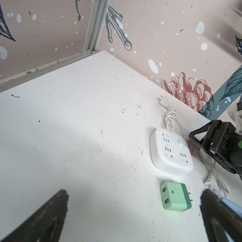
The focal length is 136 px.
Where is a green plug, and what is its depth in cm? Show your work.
Pixel: (175, 196)
Edges: (162, 199), (188, 193)
Size in the image = √((188 − 162)² + (199 − 193)²) = 27 px
True size ≈ 5.0 cm
Distance from the camera = focal length × true size ÷ size in the image = 136 × 5.0 ÷ 27 = 25.2 cm
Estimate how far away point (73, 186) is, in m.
0.202
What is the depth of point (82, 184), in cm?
20.9
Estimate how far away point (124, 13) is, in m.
0.513
